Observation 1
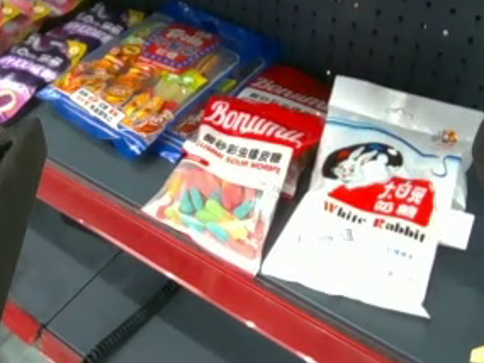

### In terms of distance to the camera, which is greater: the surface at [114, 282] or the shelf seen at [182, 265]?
the surface at [114, 282]

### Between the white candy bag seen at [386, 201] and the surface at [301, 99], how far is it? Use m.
0.184 m

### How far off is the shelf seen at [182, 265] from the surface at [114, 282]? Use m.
0.449 m

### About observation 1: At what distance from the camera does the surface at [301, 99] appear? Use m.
0.634 m

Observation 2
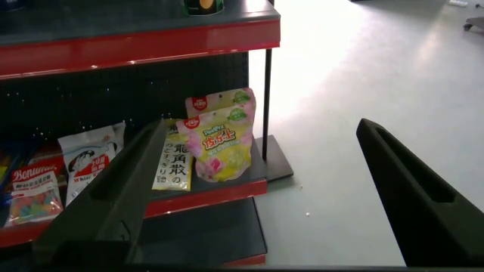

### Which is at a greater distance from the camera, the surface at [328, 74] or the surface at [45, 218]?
the surface at [328, 74]

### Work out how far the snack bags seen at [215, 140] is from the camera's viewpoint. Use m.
0.587 m

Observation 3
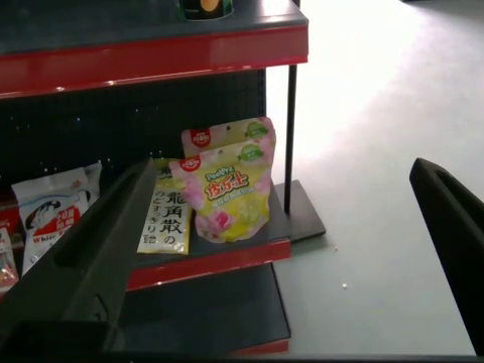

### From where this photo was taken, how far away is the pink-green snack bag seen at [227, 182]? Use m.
0.588 m

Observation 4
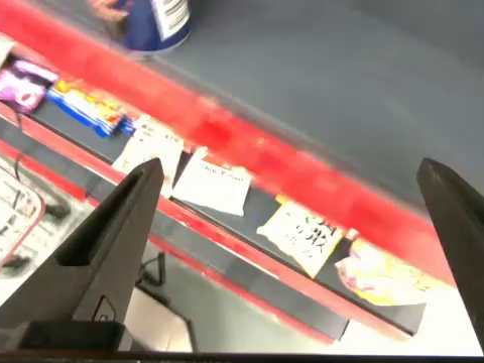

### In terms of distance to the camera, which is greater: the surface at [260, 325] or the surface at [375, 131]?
the surface at [260, 325]

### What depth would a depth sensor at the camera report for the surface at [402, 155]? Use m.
0.219 m

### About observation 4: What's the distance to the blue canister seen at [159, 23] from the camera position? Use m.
0.222 m

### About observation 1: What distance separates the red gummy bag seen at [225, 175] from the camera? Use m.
0.536 m

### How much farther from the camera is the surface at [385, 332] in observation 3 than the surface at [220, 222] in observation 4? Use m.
0.463 m

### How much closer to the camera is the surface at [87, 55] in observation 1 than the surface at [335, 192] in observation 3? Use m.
0.805 m

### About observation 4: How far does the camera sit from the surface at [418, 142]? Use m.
0.223 m

